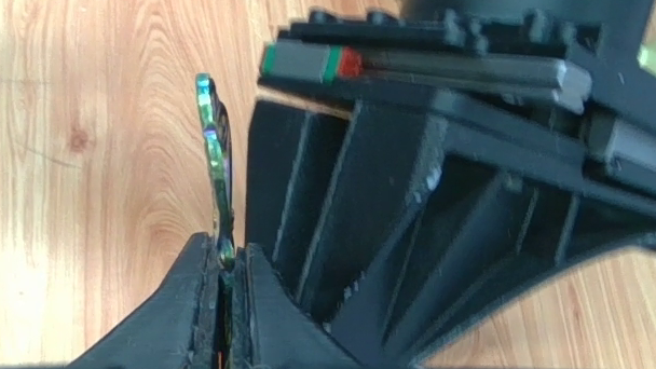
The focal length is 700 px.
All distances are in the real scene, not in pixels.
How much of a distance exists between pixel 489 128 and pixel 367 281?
0.123ft

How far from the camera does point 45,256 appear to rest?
0.400 meters

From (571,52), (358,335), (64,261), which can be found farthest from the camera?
(64,261)

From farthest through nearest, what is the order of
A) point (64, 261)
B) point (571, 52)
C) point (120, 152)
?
point (120, 152)
point (64, 261)
point (571, 52)

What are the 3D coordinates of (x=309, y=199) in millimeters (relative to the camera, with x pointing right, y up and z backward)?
(-5, -3, -156)

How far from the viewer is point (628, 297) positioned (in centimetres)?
51.7

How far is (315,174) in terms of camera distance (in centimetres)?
15.7

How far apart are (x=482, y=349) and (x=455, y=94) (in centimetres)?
37.0

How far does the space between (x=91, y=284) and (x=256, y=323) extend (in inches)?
13.22

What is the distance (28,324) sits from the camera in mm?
386

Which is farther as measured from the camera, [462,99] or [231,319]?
[462,99]

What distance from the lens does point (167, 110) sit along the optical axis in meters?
0.451

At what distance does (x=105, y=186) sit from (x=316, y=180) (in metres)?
0.300

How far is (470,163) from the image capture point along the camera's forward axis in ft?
0.477

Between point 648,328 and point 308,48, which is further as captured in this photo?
point 648,328

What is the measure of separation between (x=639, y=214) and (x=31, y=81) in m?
0.371

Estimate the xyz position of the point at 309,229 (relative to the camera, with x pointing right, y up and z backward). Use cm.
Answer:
(-0.5, -1.0, -15.6)

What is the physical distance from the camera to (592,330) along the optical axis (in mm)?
500

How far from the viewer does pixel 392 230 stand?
0.134 m

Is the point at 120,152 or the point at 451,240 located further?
the point at 120,152

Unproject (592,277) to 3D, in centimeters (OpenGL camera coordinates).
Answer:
(18.2, -6.5, -51.3)

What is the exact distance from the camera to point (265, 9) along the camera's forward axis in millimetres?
499

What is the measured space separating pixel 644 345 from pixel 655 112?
1.310 ft
